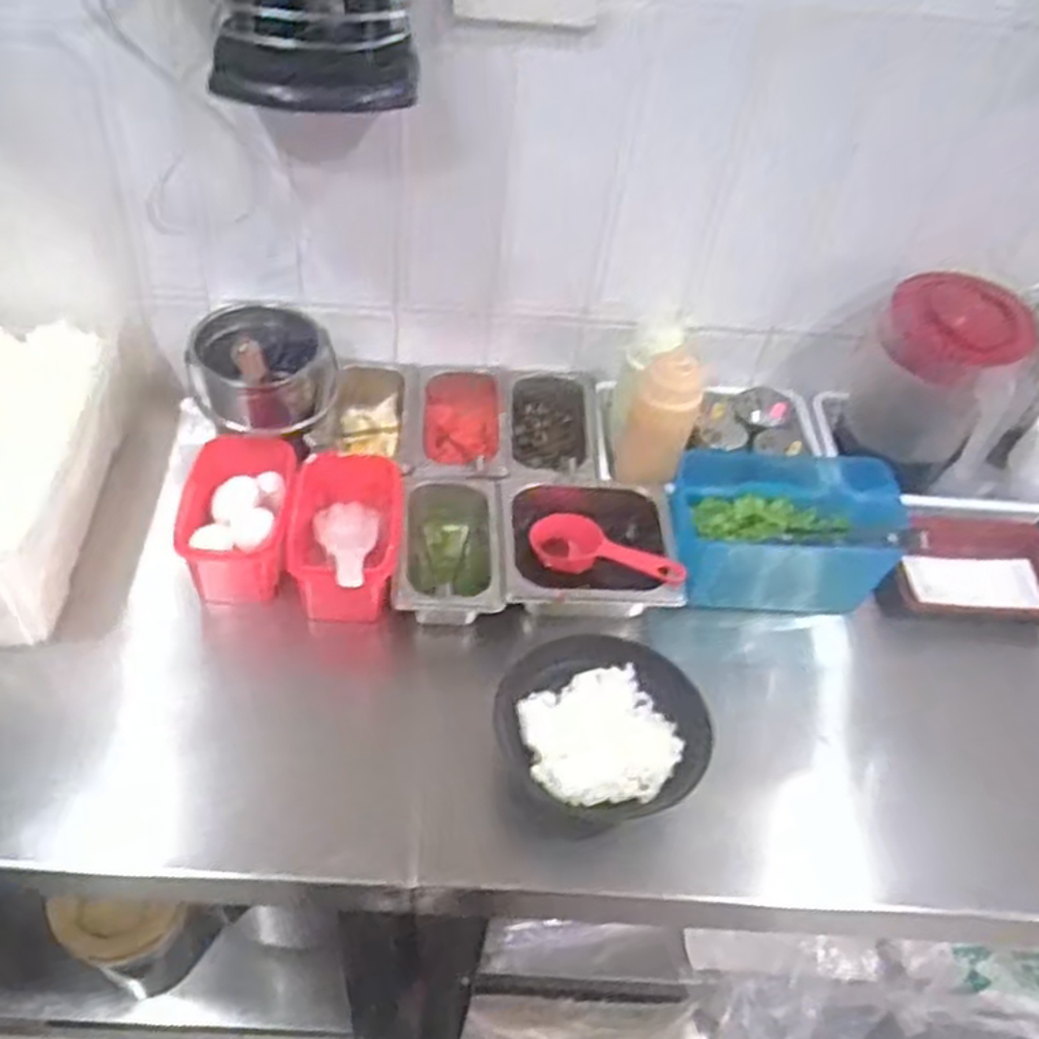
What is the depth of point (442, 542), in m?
0.936
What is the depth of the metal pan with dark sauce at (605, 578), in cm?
97.8
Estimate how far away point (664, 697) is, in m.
0.819
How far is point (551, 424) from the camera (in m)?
1.030
